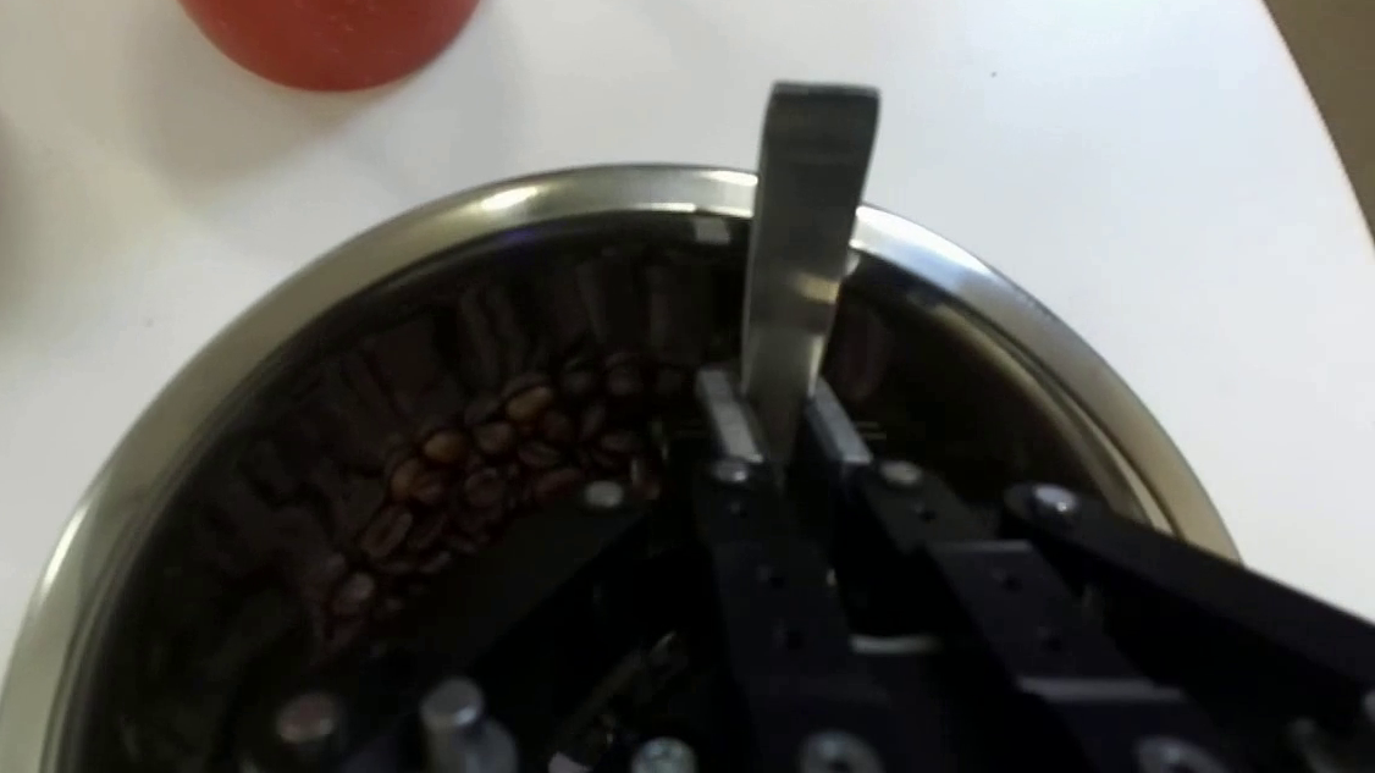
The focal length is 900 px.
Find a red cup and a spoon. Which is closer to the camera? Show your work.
Red cup: pixel (337, 11), depth ≈ 18.6 cm
Spoon: pixel (809, 210), depth ≈ 13.6 cm
Depths: 13.6 < 18.6
Closer to the camera: spoon
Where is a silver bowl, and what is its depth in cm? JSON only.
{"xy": [594, 187], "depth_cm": 17.5}
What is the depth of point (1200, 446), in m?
0.23
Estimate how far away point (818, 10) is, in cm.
24.1
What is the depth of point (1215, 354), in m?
0.23
